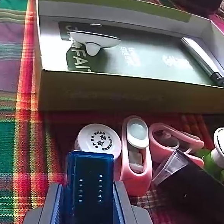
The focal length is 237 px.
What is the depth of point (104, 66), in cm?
20.7
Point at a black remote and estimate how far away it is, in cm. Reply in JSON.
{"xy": [204, 194], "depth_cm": 12.3}
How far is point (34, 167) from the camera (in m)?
0.138
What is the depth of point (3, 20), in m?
0.225
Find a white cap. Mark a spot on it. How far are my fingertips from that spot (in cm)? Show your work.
Where the fingertips would meet: pixel (83, 189), depth ≈ 13.1 cm
White cap: pixel (98, 140), depth ≈ 13.7 cm
Ahead = object depth - fingertip depth = 13.7 - 13.1 = 0.6 cm
Right of the fingertips ≈ 0.9 cm
Down from the fingertips ≈ -2.8 cm
Distance = √(ahead² + right² + down²) = √(0.6² + 0.9² + (-2.8)²) = 3.0 cm
